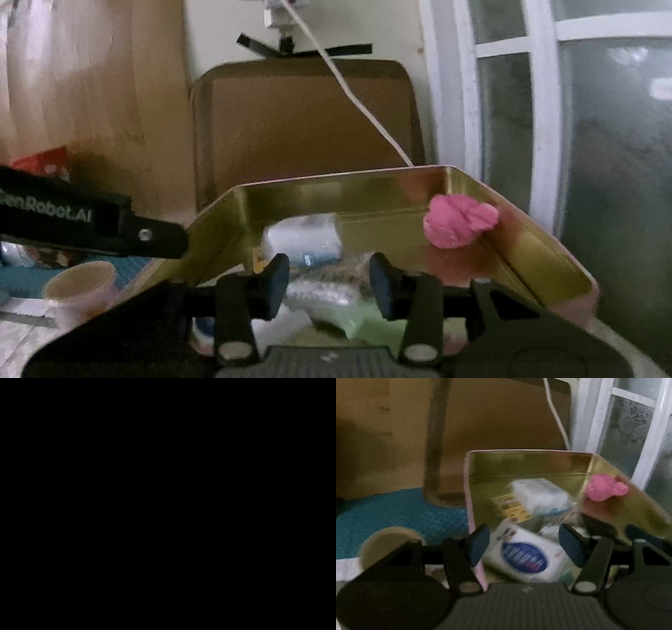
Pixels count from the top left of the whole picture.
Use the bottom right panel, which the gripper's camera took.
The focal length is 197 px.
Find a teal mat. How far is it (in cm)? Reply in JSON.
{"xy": [390, 515], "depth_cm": 27.8}
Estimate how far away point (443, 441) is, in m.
0.380
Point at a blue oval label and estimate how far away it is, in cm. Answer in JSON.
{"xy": [527, 557], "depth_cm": 21.7}
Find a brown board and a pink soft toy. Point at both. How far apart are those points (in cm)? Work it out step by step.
Brown board: at (501, 411), depth: about 40.4 cm
Pink soft toy: at (604, 488), depth: about 36.3 cm
Gap across the image: about 26.4 cm
Depth gap = 40.4 - 36.3 = 4.1 cm
Distance = sqrt(gap across the image^2 + depth gap^2) = sqrt(26.4^2 + 4.1^2) = 26.7 cm
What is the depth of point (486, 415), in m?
0.394
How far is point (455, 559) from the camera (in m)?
0.076
